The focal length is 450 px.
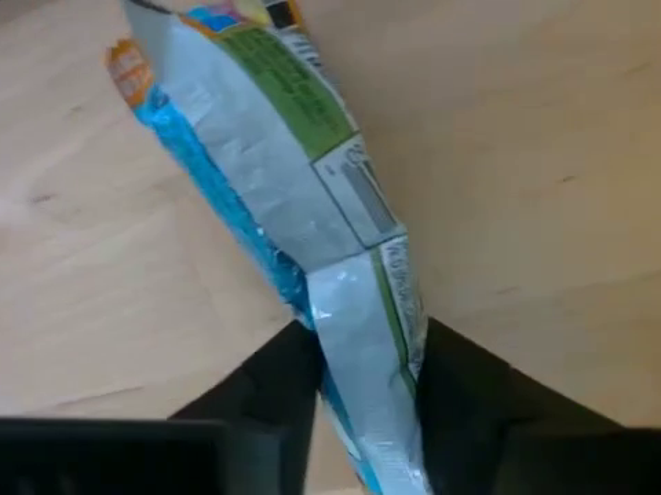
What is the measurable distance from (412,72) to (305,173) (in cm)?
3.6

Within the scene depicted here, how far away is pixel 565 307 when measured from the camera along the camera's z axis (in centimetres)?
10.6

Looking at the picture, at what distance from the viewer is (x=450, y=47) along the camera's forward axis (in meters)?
0.090

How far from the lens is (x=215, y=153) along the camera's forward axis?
73 mm

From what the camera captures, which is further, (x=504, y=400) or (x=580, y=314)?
(x=580, y=314)

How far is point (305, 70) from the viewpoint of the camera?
77 mm

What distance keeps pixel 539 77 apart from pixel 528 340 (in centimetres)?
5.9

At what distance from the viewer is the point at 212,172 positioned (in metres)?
0.077

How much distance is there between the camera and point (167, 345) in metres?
0.115

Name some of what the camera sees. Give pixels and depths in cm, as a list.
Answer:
- blue-and-silver bar [271, 179]: 7.4 cm

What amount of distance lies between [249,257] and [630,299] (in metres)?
0.088

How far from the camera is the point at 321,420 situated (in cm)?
12.1

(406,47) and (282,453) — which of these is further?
(406,47)

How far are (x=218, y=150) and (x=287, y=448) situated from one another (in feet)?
0.157

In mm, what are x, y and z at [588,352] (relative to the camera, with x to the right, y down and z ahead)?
(62, 25, 110)

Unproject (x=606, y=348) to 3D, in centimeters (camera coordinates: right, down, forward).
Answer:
(6.5, 2.4, 10.9)

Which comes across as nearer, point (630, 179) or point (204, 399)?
point (204, 399)

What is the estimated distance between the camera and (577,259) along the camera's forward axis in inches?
4.02
